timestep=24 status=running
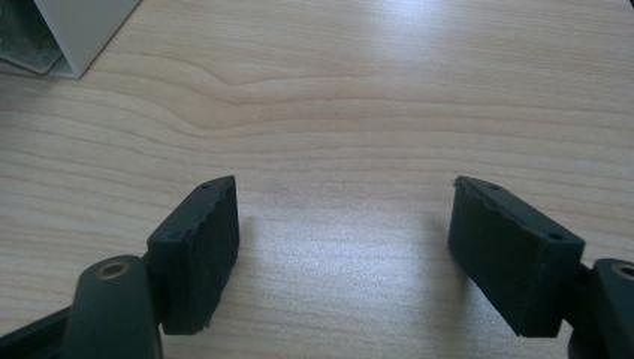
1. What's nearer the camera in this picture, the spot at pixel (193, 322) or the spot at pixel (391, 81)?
The spot at pixel (193, 322).
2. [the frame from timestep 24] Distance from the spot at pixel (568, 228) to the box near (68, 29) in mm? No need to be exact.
208 mm.
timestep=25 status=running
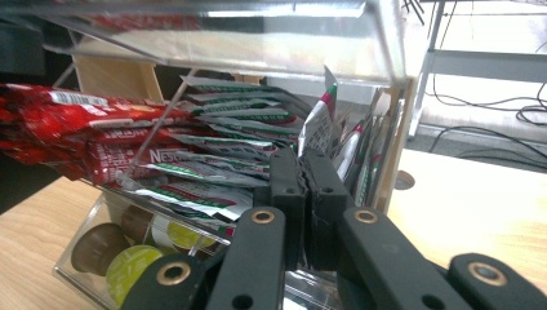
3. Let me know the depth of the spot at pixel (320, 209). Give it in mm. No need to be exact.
78 mm.
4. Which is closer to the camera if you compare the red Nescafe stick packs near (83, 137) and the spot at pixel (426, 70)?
The red Nescafe stick packs near (83, 137).
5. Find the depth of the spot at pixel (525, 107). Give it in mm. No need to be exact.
1756 mm.
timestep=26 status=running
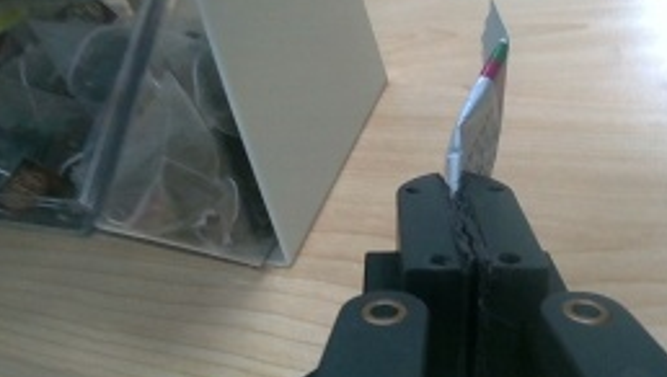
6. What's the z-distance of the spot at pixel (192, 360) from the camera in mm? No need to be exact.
218 mm.
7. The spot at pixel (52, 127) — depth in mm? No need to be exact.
232 mm.
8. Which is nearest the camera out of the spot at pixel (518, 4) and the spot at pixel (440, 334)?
The spot at pixel (440, 334).
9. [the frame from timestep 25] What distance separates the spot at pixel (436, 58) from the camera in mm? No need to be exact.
1623 mm.
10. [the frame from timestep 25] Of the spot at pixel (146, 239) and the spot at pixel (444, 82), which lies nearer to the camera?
The spot at pixel (146, 239).
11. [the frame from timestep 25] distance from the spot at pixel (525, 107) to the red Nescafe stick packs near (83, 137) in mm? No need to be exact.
2353 mm.
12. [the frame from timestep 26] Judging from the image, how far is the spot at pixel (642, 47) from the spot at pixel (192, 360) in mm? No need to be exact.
244 mm.
